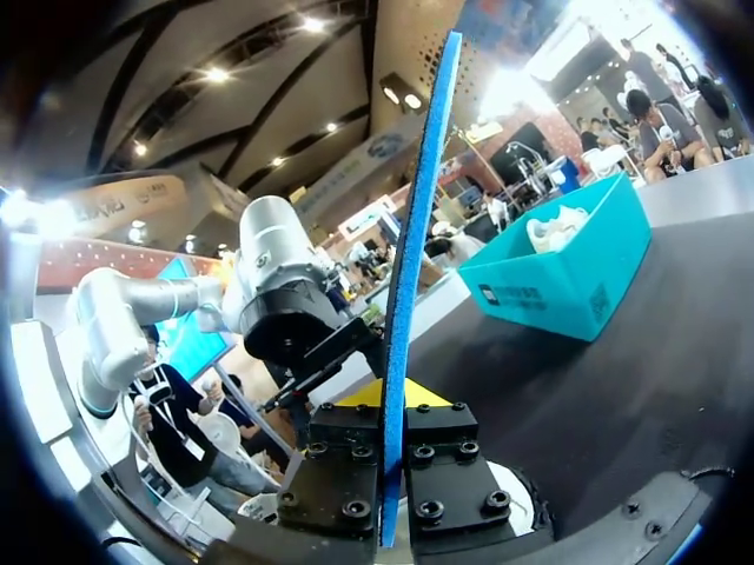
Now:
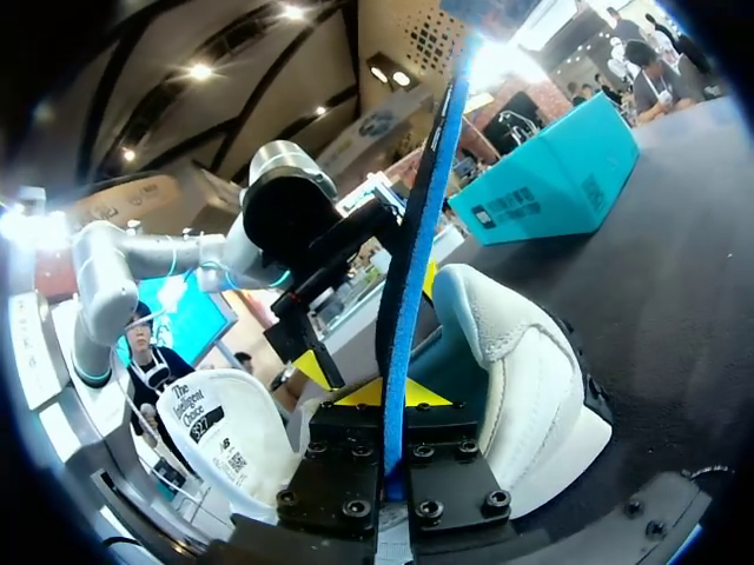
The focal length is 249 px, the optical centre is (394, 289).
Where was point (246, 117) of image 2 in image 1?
[259, 126]
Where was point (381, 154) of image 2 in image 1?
[388, 176]
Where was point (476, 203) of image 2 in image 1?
[484, 282]
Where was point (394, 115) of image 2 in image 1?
[403, 138]
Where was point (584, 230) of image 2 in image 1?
[584, 337]
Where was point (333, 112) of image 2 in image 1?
[344, 130]
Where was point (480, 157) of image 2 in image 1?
[485, 188]
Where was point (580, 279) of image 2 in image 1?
[567, 397]
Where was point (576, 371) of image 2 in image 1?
[528, 516]
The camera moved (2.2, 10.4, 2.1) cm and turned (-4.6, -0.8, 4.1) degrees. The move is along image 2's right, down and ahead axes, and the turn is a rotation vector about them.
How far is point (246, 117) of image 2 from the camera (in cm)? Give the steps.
Same point in image 1: (259, 126)
Lens distortion: too large to triangulate
Depth ≈ 359.9 cm
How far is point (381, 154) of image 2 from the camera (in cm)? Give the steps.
Same point in image 1: (388, 176)
Lens distortion: too large to triangulate
Depth ≈ 607.5 cm
